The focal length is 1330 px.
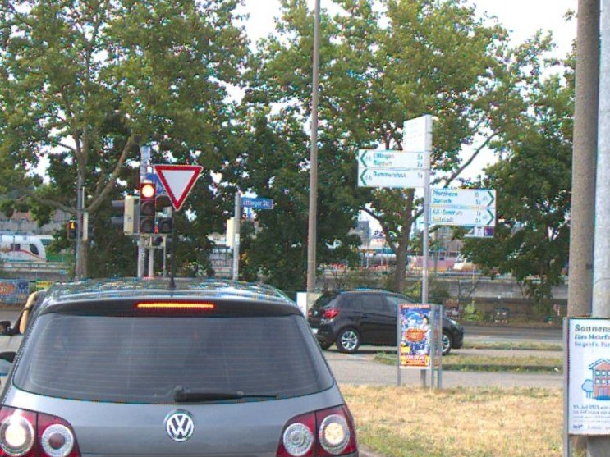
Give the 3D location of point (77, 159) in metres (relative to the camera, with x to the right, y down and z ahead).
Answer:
(-7.80, -2.24, 45.50)

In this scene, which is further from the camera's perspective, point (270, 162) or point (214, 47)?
point (270, 162)

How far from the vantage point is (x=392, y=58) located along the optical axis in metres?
49.3

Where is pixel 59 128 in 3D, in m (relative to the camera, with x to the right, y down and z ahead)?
(-9.09, -3.52, 49.21)

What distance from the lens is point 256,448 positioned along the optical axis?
5.34 meters

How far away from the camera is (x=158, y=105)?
4198 centimetres

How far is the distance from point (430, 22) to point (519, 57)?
585 cm

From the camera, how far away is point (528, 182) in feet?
164

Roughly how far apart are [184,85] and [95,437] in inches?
1650

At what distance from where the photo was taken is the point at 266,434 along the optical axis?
17.5 ft

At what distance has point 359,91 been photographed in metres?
44.5

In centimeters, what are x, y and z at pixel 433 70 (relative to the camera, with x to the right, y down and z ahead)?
(445, -520, 4610)

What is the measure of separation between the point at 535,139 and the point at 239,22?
14945 mm

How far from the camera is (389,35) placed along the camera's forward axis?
44.8 meters

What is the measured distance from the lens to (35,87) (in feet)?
138

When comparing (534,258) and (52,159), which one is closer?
(52,159)

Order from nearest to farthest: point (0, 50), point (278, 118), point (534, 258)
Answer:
point (0, 50)
point (278, 118)
point (534, 258)

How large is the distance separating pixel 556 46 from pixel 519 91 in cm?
209

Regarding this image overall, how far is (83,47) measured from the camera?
145 ft

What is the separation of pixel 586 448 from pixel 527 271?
138 ft

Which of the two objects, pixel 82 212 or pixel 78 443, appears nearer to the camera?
pixel 78 443

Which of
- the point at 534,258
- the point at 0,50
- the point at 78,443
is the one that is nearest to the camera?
the point at 78,443

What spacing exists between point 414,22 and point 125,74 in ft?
33.5
